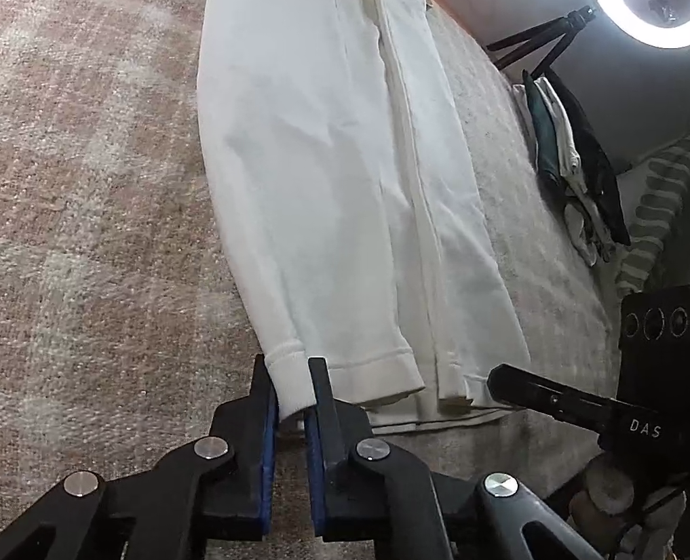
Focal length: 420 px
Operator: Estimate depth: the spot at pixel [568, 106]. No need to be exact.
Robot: roughly 47 centimetres
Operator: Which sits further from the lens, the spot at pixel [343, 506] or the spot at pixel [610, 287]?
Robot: the spot at pixel [610, 287]
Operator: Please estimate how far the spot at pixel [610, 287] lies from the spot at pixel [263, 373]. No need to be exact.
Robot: roughly 87 centimetres
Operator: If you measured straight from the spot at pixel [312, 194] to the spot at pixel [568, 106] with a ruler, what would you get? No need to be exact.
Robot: roughly 49 centimetres
